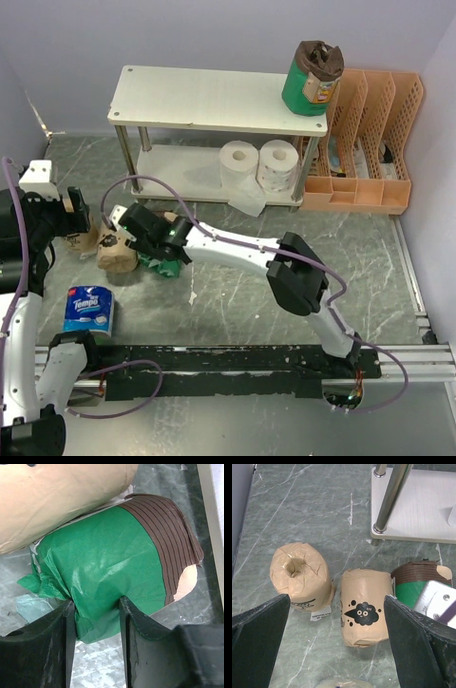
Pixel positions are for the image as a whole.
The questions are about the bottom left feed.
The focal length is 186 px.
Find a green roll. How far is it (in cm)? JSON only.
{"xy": [108, 563], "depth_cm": 12.7}
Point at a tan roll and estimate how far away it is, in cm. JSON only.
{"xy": [37, 497], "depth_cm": 10.6}
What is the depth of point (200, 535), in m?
0.285
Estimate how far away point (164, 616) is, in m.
0.294
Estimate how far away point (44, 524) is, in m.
0.119
